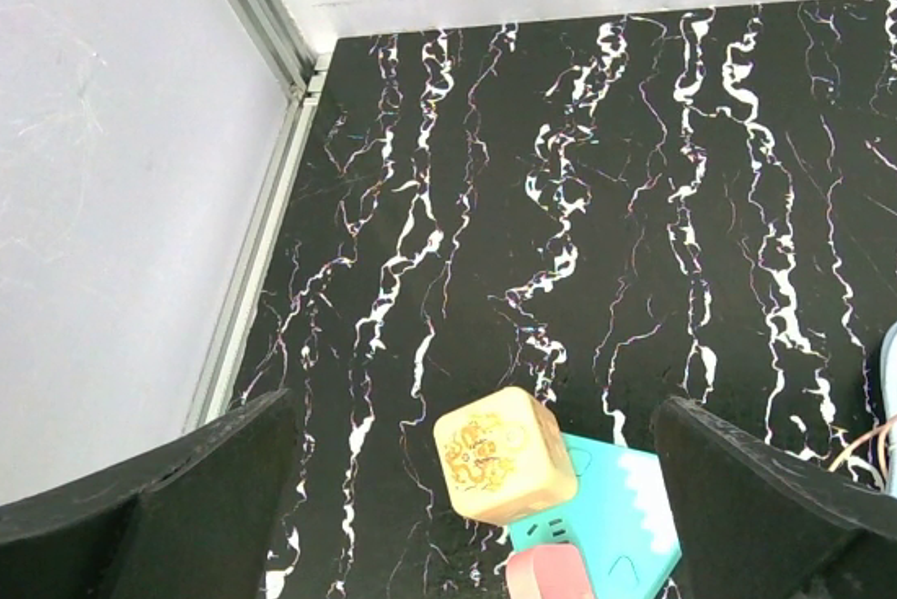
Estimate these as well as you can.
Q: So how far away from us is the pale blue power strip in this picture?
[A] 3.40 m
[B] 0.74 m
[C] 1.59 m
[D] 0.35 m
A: [D] 0.35 m
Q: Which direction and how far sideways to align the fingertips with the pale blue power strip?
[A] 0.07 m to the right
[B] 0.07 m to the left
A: [A] 0.07 m to the right
